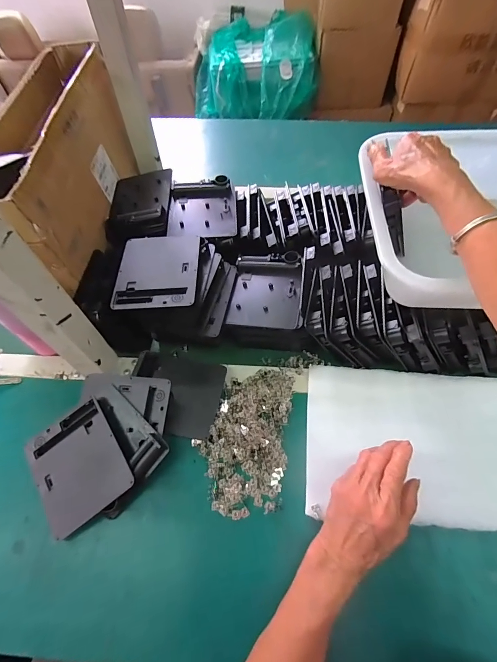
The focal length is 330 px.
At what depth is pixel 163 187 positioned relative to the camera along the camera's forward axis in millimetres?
582

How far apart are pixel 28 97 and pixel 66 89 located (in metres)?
0.096

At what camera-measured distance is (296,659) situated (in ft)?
0.968

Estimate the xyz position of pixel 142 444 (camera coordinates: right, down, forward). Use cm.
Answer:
(-13.1, 14.0, 40.8)

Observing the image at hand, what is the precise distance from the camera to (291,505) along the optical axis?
40.0 cm

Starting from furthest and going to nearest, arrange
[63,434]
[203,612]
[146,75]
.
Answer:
[146,75]
[63,434]
[203,612]

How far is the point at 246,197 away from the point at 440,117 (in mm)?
1564

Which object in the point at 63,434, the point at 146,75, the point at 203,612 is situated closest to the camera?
the point at 203,612

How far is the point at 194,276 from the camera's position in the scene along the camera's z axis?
0.457 metres

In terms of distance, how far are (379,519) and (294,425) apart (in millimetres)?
160

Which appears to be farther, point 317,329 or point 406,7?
point 406,7

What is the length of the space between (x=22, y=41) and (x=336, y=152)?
198.9 centimetres

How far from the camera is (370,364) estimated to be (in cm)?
49.7

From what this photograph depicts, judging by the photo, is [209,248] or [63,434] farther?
[209,248]

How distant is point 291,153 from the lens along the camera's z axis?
0.849 meters

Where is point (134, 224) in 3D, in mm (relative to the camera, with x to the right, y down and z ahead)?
(-184, -172, 531)

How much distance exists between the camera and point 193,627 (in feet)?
1.121

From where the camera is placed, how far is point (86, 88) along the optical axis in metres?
0.550

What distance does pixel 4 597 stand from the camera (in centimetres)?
37.4

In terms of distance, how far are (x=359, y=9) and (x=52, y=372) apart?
1899 mm

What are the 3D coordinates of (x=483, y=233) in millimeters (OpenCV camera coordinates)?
(207, -86, 290)

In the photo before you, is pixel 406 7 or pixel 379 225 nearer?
pixel 379 225

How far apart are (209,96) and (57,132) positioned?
4.966 feet
